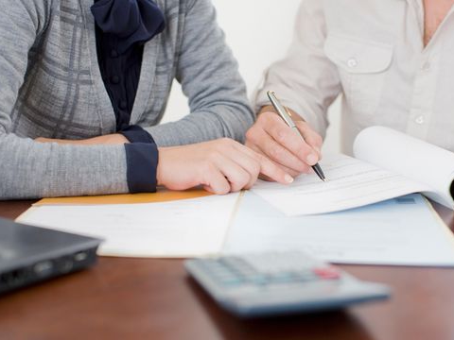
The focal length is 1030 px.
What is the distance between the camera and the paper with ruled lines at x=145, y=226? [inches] 40.6 in.
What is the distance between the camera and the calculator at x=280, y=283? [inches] 32.1 in.
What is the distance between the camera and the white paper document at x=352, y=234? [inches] 39.9 in.
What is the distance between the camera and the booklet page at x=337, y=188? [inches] 46.5 in.
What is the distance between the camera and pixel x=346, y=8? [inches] 69.6 in.
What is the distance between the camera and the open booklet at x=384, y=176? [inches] 48.1 in.
